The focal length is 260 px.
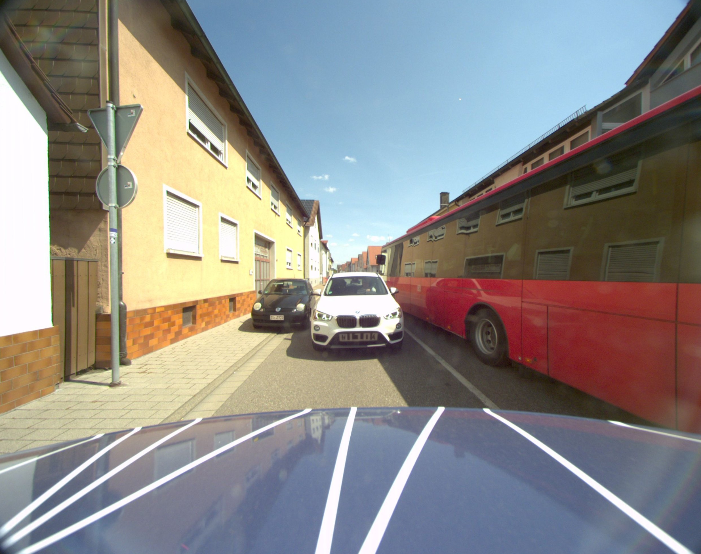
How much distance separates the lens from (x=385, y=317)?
472 cm

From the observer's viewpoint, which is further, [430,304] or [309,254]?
[309,254]

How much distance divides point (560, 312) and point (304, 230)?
22.9m

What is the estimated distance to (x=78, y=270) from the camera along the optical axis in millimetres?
4048

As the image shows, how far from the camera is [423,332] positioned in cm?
738

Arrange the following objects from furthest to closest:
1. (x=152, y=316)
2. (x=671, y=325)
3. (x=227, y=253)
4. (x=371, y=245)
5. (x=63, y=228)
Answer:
(x=371, y=245) > (x=227, y=253) > (x=152, y=316) > (x=63, y=228) > (x=671, y=325)

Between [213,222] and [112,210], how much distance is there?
13.8 ft

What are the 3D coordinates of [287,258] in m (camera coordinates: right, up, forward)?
(-4.15, 1.20, 17.09)

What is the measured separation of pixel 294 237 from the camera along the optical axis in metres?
19.7

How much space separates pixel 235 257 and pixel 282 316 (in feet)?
11.8

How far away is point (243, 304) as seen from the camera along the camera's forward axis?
9.52m

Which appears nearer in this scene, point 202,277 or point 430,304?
point 430,304

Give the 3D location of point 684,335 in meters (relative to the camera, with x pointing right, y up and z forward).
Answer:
(2.40, -0.42, 1.82)

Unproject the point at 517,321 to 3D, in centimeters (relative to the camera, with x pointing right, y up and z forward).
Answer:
(226, -61, 345)

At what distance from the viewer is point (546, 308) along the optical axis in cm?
299

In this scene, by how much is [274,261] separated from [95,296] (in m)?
10.0

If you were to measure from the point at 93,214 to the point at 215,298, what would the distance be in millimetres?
3896

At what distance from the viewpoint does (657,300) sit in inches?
77.3

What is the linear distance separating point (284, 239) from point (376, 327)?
13235mm

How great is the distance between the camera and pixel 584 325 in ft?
8.31

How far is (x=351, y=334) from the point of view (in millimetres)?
4572

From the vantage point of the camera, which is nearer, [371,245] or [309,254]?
[309,254]

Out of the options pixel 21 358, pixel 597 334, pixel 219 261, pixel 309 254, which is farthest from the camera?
pixel 309 254
